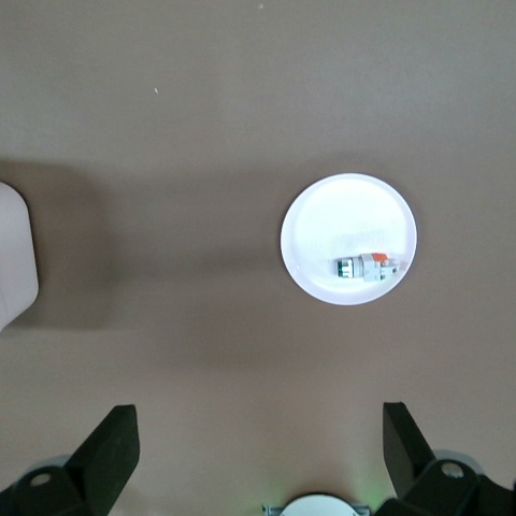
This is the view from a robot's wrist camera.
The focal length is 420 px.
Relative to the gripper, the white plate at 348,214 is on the right.
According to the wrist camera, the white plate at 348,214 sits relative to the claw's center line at 0.074 m up.
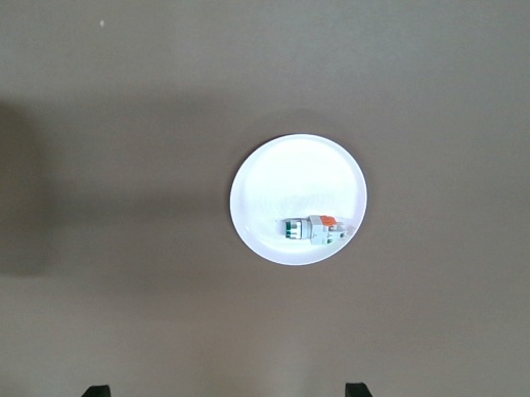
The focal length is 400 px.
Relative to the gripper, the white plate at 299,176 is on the right.
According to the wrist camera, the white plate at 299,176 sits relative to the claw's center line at 0.111 m up.
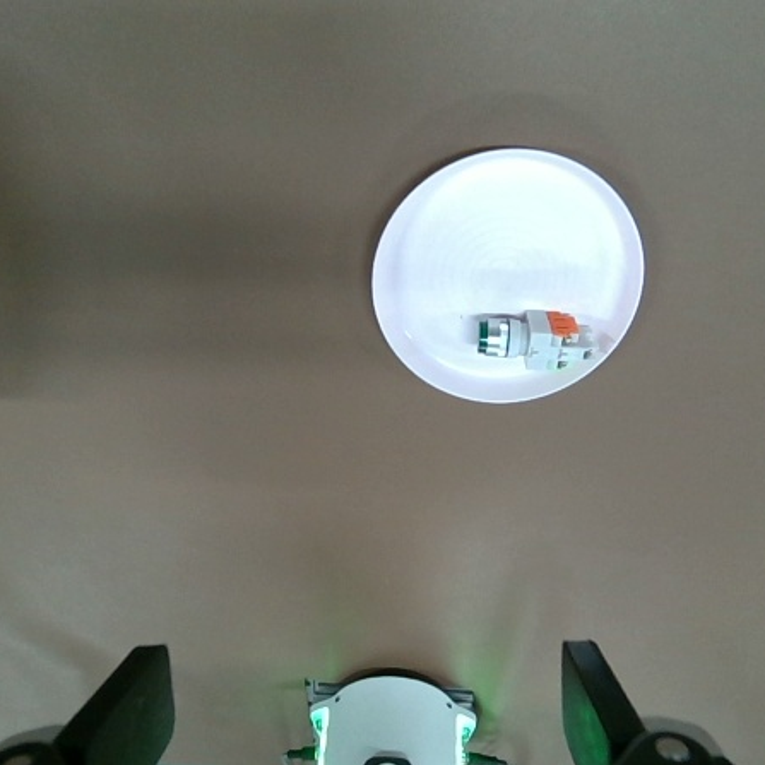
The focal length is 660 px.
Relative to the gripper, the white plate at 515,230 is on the right.
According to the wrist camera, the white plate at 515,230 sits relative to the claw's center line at 0.150 m up.
